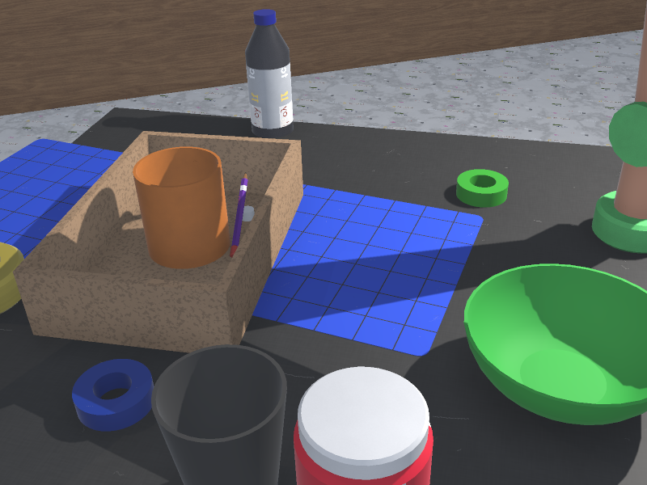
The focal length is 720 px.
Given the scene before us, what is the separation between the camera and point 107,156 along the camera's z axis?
1005 mm

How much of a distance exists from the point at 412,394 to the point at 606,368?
294mm

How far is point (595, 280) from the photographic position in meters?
0.652

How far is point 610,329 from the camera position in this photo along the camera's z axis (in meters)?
0.645

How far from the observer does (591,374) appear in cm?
62.2

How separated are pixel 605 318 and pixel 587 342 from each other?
27 mm

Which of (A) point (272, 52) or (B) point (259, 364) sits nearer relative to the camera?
(B) point (259, 364)

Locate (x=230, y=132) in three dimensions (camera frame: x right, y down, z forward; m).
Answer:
(-0.136, -0.161, 1.060)

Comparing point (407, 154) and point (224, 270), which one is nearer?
point (224, 270)

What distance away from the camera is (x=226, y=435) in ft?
1.787

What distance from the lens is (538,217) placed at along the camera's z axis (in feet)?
2.770

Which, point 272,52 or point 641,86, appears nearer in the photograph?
point 641,86

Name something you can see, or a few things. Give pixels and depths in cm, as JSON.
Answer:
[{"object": "pencil", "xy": [239, 215], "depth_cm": 81.3}, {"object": "bottle", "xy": [268, 78], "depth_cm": 99.1}, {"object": "jar", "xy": [363, 431], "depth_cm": 38.8}]

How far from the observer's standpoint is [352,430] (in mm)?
388

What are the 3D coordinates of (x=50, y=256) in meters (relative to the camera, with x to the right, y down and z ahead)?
(-0.262, 0.014, 0.692)

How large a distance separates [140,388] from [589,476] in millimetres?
361

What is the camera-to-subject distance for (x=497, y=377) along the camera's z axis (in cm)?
55.2

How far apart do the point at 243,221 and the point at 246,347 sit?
0.355 m
